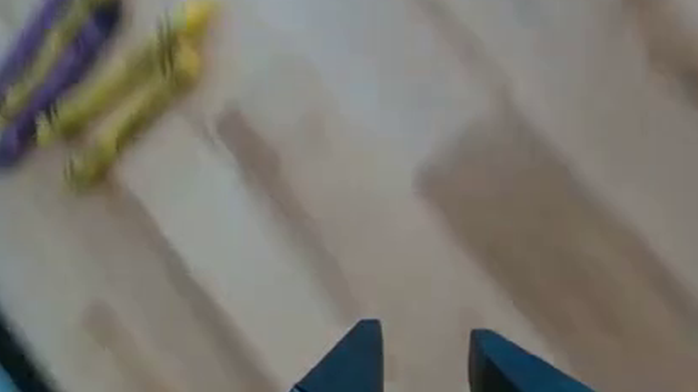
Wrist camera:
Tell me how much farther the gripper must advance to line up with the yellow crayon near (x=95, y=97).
approximately 11.8 cm
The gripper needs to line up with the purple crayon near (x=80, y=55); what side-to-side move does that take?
left: 12.7 cm
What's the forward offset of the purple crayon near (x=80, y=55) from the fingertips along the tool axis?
approximately 12.4 cm
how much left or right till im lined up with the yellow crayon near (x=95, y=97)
left: 12.1 cm
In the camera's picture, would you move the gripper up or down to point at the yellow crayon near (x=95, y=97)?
up
